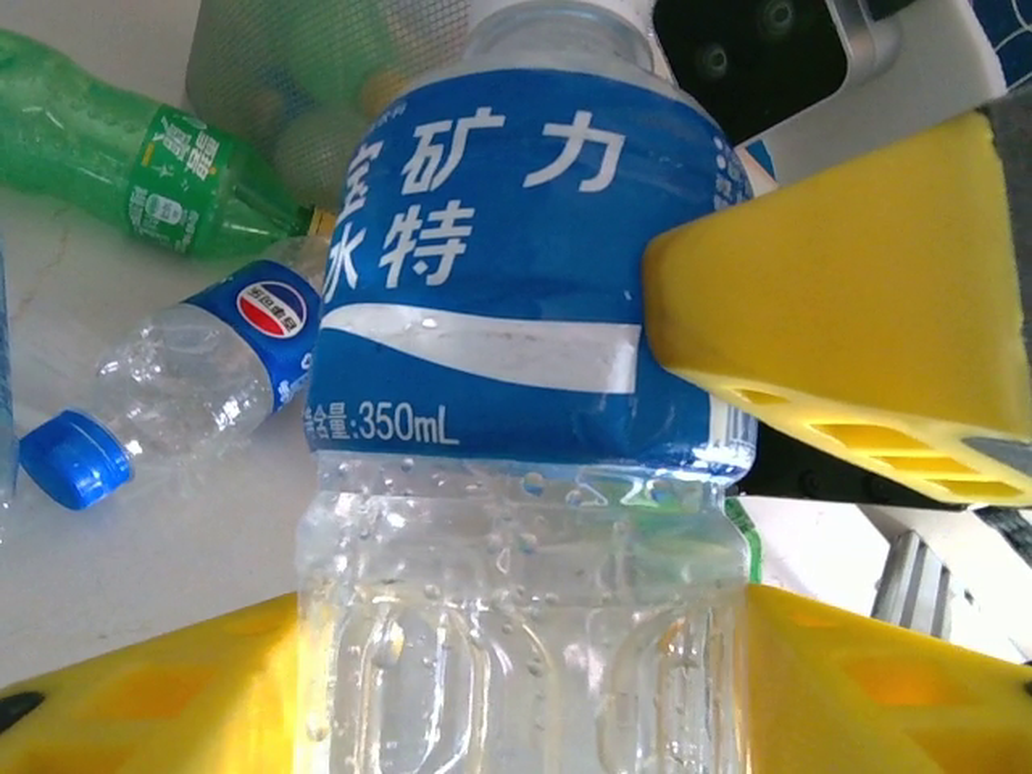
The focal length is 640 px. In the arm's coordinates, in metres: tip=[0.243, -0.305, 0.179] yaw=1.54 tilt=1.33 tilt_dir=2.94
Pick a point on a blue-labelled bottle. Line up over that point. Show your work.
Blue-labelled bottle: at (524, 565)
Where the gripper would land: (527, 622)
Error right in the image ≈ -0.013 m
Error up in the image ≈ -0.004 m
Image right, in the arm's axes = (cos(yaw), sin(yaw)) = (cos(1.54), sin(1.54)) = (0.031, 1.000)
Image up, in the arm's axes = (-sin(yaw), cos(yaw)) = (-1.000, 0.031)
Move = error right × image right + error up × image up = -0.013 × (0.031, 1.000) + (-0.004) × (-1.000, 0.031) = (0.004, -0.013) m
New position = tip + move = (0.243, -0.305) + (0.004, -0.013) = (0.247, -0.318) m
Distance to move = √(0.004² + (-0.013)²) = 0.014 m
Lined up before the move (within 0.02 m)? 0.014 < 0.02, so yes
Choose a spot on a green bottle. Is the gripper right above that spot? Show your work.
Green bottle: at (99, 145)
Where the gripper would land: (527, 622)
Error right in the image ≈ -0.140 m
Error up in the image ≈ 0.214 m
Image right, in the arm's axes = (cos(yaw), sin(yaw)) = (cos(1.54), sin(1.54)) = (0.031, 1.000)
Image up, in the arm's axes = (-sin(yaw), cos(yaw)) = (-1.000, 0.031)
Move = error right × image right + error up × image up = -0.140 × (0.031, 1.000) + 0.214 × (-1.000, 0.031) = (-0.218, -0.133) m
New position = tip + move = (0.243, -0.305) + (-0.218, -0.133) = (0.025, -0.438) m
Distance to move = √((-0.218)² + (-0.133)²) = 0.255 m
Lined up (within 0.02 m)? 0.255 ≥ 0.02, so no
